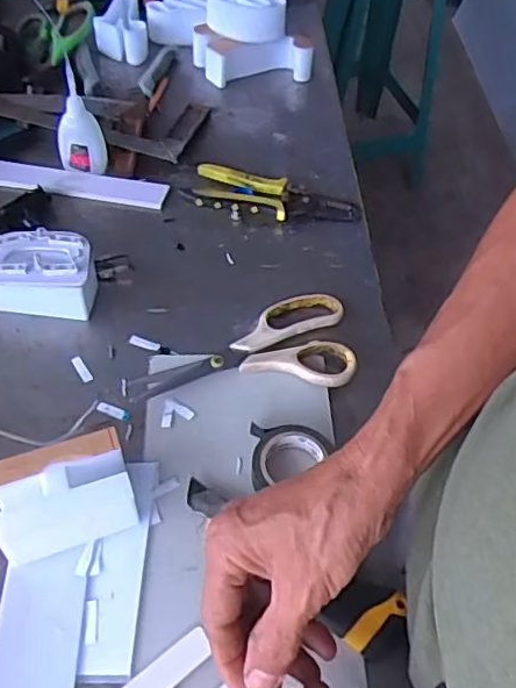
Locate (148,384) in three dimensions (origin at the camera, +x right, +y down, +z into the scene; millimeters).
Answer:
(-83, 30, 501)

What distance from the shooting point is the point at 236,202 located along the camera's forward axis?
61.3 centimetres

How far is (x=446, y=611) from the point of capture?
0.29 metres

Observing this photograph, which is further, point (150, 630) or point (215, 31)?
point (215, 31)

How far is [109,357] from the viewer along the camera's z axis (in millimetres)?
528

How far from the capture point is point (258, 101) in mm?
762

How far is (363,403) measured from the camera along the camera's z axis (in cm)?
51.1

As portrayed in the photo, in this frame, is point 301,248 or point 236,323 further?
point 301,248

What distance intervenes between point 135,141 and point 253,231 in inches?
6.28

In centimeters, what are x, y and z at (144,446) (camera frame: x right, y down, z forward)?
(-8.2, 7.4, 47.9)

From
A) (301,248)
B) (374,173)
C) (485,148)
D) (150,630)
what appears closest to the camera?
(150,630)

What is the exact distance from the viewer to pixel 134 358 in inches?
20.85

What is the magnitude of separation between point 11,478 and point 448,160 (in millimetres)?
1633

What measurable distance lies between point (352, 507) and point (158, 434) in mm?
199

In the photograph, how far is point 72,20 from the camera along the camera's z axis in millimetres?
801

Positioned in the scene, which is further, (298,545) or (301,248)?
(301,248)

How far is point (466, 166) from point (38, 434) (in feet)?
5.31

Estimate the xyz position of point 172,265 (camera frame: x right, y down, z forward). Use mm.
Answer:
(-77, -71, 590)

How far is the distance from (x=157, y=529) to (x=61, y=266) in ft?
0.71

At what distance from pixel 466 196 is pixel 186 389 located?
1525 millimetres

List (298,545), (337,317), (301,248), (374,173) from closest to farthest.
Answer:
(298,545), (337,317), (301,248), (374,173)

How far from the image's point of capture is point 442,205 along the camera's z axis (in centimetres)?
176.5

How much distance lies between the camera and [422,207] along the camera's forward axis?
1738 mm
